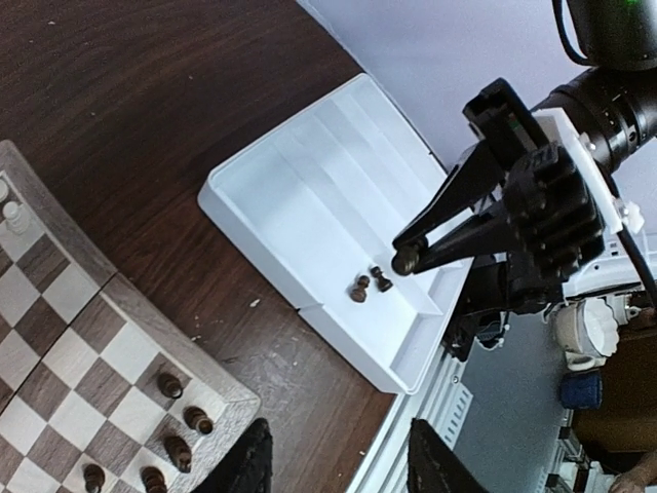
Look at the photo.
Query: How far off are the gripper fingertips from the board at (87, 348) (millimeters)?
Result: It's 185 mm.
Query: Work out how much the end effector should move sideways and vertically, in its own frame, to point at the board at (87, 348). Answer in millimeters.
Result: It's 164 mm left and 42 mm down in the gripper's frame.
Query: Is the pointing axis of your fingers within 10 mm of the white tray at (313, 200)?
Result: No.
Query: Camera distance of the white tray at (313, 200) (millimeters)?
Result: Roughly 344 mm.
